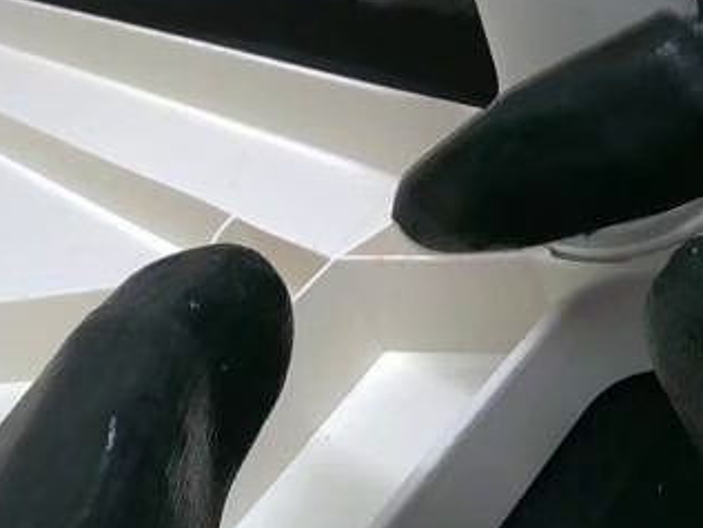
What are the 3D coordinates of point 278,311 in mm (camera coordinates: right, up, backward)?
(-8, -5, -98)

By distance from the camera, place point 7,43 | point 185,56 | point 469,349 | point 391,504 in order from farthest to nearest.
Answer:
point 7,43 > point 185,56 > point 469,349 > point 391,504

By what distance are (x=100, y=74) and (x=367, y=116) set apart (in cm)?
13.7

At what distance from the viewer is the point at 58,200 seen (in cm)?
29.5

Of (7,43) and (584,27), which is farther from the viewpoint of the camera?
(7,43)

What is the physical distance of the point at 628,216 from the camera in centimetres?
12.9

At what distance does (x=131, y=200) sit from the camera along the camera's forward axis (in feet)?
0.90

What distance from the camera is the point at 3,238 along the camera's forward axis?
0.29 m

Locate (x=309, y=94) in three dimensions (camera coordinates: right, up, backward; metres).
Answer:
(-0.011, 0.047, -0.249)

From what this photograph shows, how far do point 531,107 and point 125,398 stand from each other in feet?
0.27

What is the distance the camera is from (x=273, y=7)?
33.6cm

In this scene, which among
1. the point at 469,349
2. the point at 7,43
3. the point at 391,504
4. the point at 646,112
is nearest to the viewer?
the point at 646,112

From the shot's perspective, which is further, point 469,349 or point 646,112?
point 469,349

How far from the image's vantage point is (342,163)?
0.25 m

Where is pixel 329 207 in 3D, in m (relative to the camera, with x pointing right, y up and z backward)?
(-0.006, 0.015, -0.236)

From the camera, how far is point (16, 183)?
31.3 centimetres

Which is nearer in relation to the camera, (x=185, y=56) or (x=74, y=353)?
(x=74, y=353)

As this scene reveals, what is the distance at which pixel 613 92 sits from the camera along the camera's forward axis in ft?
0.40

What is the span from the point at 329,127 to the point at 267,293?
159mm

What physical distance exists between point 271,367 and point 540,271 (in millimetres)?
87

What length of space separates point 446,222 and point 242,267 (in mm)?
54

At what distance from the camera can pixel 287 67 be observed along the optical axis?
0.25 meters
